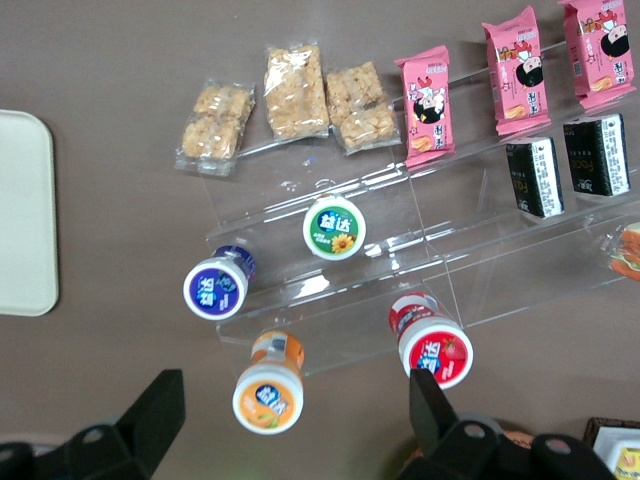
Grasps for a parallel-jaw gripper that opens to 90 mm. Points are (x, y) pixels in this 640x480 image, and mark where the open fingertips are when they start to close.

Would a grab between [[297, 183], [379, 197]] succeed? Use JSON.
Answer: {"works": false, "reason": "slips"}

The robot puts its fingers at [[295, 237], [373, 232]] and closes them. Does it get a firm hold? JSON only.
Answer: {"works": true}

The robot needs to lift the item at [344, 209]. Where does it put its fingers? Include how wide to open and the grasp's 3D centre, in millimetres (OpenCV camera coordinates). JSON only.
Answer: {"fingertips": [[295, 233], [373, 217]], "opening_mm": 75, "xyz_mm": [9, -14, 366]}

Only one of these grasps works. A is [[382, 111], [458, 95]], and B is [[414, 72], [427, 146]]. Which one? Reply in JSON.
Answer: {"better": "A", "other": "too_narrow"}

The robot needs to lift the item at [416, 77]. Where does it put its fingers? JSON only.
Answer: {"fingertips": [[385, 117], [456, 103]]}

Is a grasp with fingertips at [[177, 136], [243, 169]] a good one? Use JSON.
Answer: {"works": true}

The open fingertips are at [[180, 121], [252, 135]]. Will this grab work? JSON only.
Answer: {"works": true}

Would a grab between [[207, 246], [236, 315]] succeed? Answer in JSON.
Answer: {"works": true}

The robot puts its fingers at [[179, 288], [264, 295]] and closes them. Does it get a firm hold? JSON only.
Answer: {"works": true}

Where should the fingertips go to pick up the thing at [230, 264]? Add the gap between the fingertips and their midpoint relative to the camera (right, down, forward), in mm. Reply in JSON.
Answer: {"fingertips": [[191, 256], [252, 306]], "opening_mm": 76, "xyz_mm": [-99, 40, 375]}

